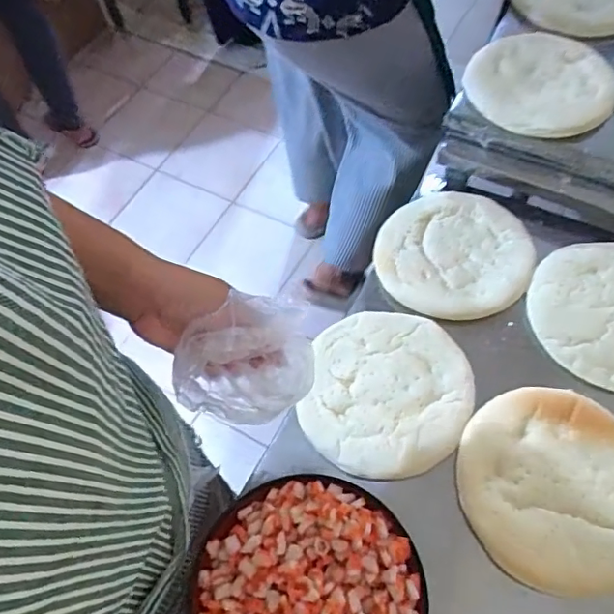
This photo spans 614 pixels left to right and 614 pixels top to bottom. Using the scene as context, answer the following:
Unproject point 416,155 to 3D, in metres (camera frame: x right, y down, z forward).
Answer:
(0.222, -0.308, 1.110)

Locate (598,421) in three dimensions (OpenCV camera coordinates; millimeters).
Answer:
(316, 124, 588)

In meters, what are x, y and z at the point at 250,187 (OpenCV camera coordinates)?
(-0.176, -0.377, 1.727)

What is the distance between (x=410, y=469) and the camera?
0.581 m

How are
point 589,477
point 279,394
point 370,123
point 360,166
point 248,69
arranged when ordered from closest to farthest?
point 279,394
point 589,477
point 370,123
point 360,166
point 248,69

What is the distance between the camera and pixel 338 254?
152.5 cm

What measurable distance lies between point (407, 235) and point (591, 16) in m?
0.498

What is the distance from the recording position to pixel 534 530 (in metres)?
0.544

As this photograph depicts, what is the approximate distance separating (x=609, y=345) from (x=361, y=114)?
67.6cm

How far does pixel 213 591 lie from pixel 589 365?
474 mm

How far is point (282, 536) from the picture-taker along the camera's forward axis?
0.540 m

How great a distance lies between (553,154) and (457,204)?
138 mm

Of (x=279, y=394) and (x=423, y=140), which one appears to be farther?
(x=423, y=140)

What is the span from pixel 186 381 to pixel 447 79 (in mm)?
800

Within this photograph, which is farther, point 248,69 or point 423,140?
point 248,69

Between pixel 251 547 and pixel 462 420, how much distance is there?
258 mm

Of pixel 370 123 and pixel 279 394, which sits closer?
pixel 279 394

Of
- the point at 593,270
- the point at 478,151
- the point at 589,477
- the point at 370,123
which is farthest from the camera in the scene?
the point at 370,123

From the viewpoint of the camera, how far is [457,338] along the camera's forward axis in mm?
664

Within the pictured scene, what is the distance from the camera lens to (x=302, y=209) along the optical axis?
1.585 m

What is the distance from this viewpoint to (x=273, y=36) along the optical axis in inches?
34.45

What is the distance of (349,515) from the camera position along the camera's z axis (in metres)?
0.537

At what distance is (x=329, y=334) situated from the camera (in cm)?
68.4
